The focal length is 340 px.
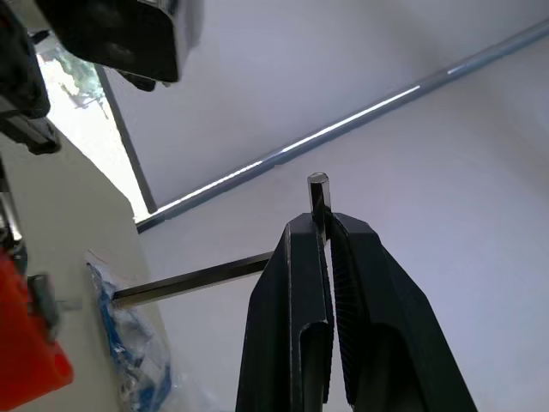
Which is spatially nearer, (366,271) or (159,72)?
(366,271)

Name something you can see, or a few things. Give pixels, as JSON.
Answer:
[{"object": "key", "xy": [188, 279]}]

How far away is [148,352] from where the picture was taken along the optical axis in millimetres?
447

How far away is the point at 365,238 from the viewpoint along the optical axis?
0.258 feet

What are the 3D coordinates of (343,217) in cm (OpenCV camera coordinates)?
(2.0, 0.4, 9.3)

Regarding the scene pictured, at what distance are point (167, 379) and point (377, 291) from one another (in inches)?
18.60

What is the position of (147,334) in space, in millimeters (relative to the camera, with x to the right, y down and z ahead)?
(-171, 179, 461)

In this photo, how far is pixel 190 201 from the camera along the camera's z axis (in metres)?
1.010

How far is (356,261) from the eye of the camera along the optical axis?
0.236 ft

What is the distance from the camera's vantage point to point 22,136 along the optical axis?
13.2cm

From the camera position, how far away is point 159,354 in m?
0.466

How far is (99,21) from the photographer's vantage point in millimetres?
114

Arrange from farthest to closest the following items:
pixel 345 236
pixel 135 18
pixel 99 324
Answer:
pixel 99 324 → pixel 135 18 → pixel 345 236

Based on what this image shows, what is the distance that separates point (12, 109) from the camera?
0.118m

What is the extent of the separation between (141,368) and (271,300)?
42.9cm

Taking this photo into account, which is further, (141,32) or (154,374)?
(154,374)

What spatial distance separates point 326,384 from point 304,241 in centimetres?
3.0

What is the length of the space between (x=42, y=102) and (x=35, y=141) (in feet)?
0.073
